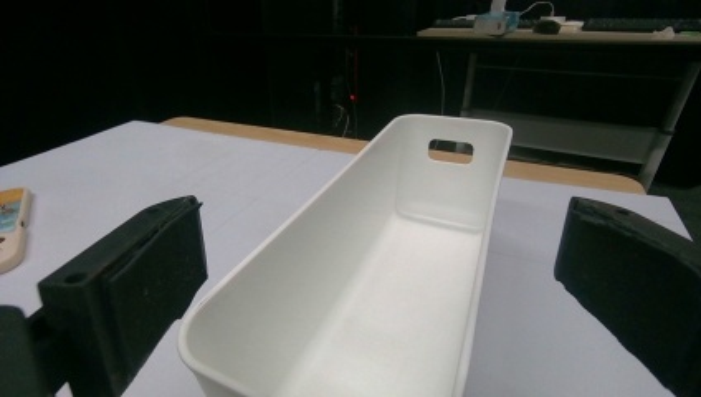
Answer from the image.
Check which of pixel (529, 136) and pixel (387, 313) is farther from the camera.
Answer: Pixel (529, 136)
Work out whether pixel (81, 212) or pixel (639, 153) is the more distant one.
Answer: Pixel (639, 153)
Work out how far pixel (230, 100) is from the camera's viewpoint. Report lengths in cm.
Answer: 163.9 cm
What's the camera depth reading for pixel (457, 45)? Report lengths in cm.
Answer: 106.8 cm
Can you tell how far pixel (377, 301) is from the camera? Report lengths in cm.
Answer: 26.2 cm
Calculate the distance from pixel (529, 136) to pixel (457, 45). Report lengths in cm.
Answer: 84.4 cm
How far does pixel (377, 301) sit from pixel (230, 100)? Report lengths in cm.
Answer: 157.8 cm
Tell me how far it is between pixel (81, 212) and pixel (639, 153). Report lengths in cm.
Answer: 189.3 cm
